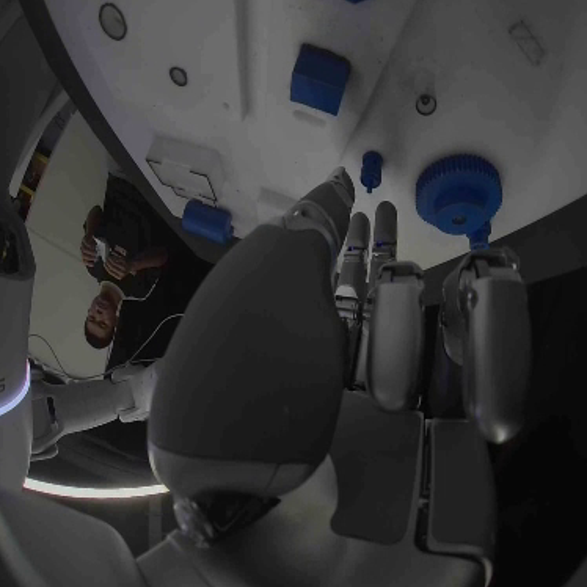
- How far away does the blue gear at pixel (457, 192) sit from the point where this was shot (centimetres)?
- about 10 cm
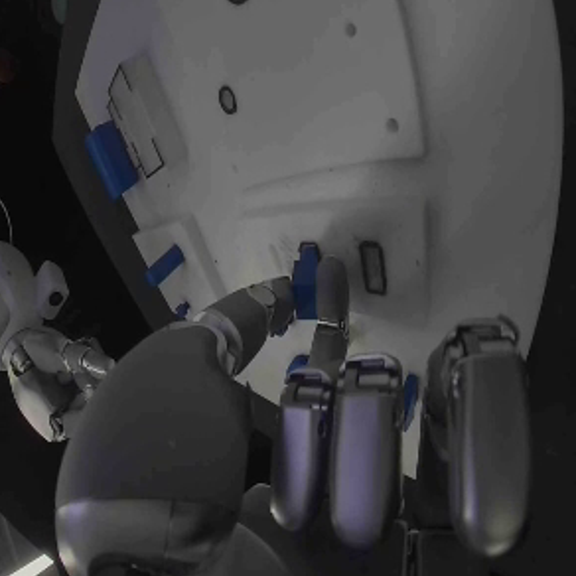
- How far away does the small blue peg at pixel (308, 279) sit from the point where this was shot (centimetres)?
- about 13 cm
